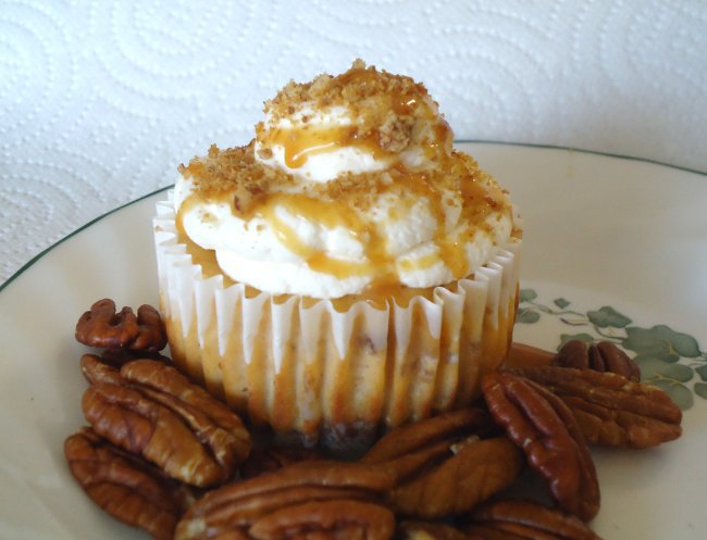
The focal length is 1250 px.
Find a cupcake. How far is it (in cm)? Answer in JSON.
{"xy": [340, 263], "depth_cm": 21.8}
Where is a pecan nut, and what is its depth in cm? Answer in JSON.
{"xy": [168, 423], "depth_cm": 21.7}
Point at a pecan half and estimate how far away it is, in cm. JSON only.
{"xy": [611, 405], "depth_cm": 23.3}
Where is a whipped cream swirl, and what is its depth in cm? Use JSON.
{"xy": [345, 196], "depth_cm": 22.1}
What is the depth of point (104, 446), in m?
0.221
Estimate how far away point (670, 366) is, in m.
0.262
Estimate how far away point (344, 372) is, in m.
0.223
